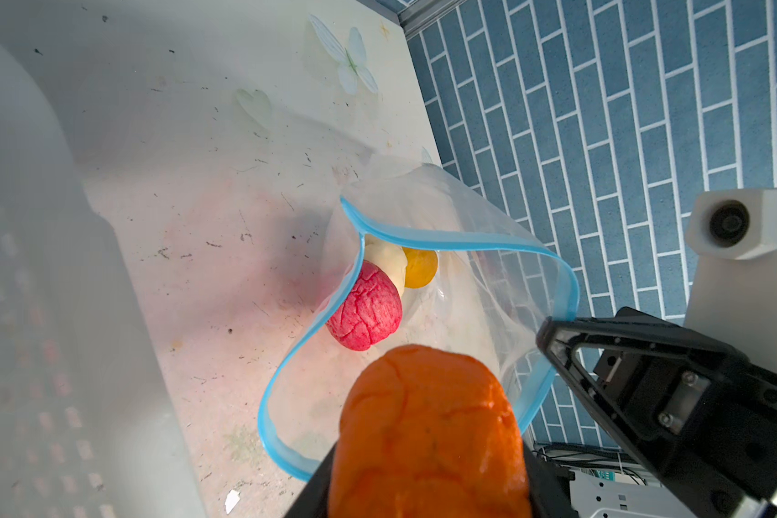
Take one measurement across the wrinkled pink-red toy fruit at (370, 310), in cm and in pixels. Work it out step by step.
Actual span ~ 6.1 cm
Opposite edges: (348, 347), (389, 279)
Span in the image = sqrt((389 - 348)**2 + (347 - 279)**2) = 79 px
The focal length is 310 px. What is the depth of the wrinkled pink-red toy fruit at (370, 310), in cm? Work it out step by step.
Distance = focal length * actual span / span in the image = 310 * 6.1 / 79 = 23.9 cm
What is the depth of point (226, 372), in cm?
21.7
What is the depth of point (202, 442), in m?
0.20
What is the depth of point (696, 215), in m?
0.17
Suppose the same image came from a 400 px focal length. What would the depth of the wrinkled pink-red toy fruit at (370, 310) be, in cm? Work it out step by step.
Distance = focal length * actual span / span in the image = 400 * 6.1 / 79 = 30.9 cm
